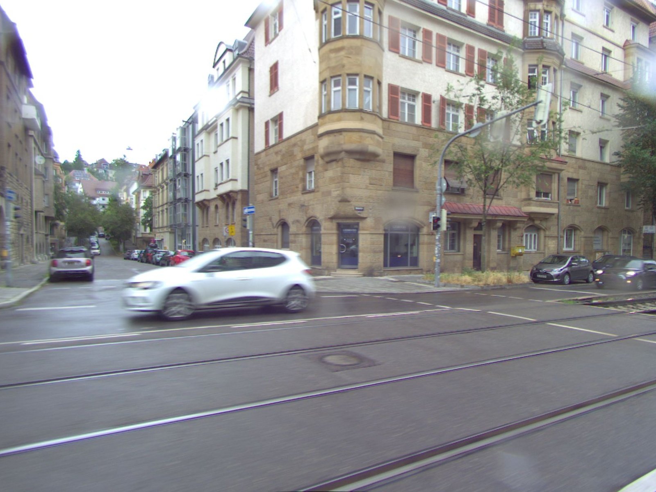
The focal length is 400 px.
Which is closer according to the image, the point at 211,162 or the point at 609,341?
the point at 609,341

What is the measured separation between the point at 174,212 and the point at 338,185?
131 feet

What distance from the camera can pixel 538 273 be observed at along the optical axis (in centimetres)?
2085

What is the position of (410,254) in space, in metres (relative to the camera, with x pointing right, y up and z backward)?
(4.46, -0.44, -21.92)

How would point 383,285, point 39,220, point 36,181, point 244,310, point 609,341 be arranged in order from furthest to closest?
point 39,220 → point 36,181 → point 383,285 → point 244,310 → point 609,341

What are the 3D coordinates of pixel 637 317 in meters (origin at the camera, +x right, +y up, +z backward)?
(6.94, -1.53, -9.12)

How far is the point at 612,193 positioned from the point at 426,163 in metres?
20.1

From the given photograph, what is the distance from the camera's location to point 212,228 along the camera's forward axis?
1487 inches

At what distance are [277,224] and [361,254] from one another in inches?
299

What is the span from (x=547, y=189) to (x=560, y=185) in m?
2.40

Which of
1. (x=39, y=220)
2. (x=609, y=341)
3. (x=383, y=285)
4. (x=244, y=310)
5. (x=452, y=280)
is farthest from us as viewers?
(x=39, y=220)

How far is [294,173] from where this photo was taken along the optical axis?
23086 millimetres

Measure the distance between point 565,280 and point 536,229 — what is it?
8.08m

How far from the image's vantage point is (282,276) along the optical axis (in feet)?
29.7

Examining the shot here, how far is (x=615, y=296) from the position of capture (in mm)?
13547

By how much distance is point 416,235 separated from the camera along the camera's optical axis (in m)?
22.0

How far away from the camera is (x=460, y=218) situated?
23271 mm

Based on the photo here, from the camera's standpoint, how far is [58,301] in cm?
927

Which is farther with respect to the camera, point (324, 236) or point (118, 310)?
point (324, 236)

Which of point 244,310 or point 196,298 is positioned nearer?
point 196,298

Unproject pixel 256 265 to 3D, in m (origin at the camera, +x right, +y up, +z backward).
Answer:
(-1.56, -0.42, -8.79)

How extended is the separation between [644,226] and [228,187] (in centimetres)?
3432

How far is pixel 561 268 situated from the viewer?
803 inches
